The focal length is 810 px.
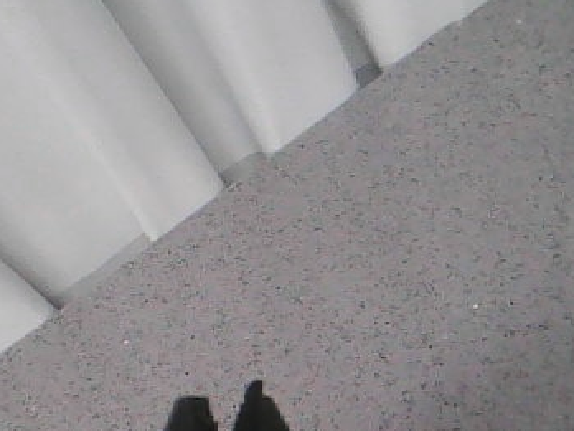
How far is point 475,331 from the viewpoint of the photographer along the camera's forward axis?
0.506 meters

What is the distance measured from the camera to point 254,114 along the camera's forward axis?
0.583 m

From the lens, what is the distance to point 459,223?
0.553 meters

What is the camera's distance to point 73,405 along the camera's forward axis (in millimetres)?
543

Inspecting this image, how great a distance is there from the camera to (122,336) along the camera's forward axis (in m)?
0.566

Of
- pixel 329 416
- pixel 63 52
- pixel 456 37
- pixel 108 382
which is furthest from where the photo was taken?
pixel 456 37

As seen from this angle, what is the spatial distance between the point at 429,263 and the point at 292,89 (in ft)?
0.522

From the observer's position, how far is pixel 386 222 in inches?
22.33

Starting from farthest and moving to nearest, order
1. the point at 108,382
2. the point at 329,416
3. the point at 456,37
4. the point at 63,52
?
the point at 456,37, the point at 108,382, the point at 329,416, the point at 63,52

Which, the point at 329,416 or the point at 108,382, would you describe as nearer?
the point at 329,416

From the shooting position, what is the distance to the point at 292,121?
611mm

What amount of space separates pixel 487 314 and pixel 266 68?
0.216m

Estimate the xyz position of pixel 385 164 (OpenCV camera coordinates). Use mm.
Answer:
(71, -37, 596)

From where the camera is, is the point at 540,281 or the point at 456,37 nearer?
the point at 540,281

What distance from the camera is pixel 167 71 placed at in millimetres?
539

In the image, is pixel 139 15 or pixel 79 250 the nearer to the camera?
pixel 139 15

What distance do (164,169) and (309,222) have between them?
0.111 m

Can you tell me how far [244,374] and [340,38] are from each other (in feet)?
0.881

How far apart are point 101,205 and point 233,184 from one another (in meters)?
0.110

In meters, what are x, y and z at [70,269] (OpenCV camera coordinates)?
(-0.163, 0.041, 0.600)

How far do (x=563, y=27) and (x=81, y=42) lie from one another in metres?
0.368

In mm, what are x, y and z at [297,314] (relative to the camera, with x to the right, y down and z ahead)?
(7, 66, 542)

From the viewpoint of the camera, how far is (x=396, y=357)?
1.666ft
